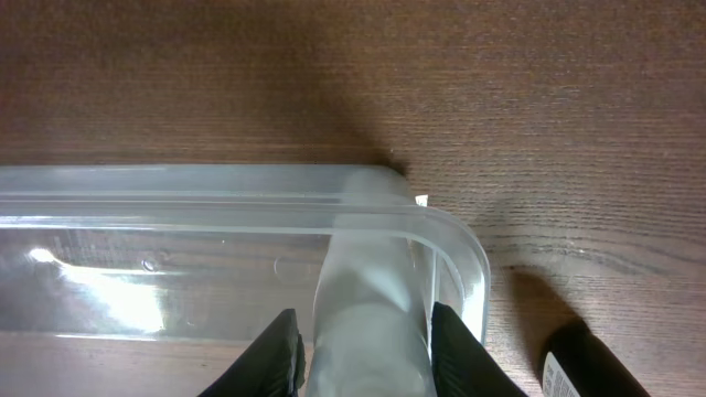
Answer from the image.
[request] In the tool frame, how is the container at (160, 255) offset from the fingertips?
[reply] Move 11.2 cm to the left, 4.7 cm down and 10.3 cm forward.
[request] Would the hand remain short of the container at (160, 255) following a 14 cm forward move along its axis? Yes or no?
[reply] No
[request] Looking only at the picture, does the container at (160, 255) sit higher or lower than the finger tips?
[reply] In the picture, the container at (160, 255) appears higher than the finger tips.
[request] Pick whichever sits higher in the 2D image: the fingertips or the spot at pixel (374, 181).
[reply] The spot at pixel (374, 181) is higher in the 2D image.
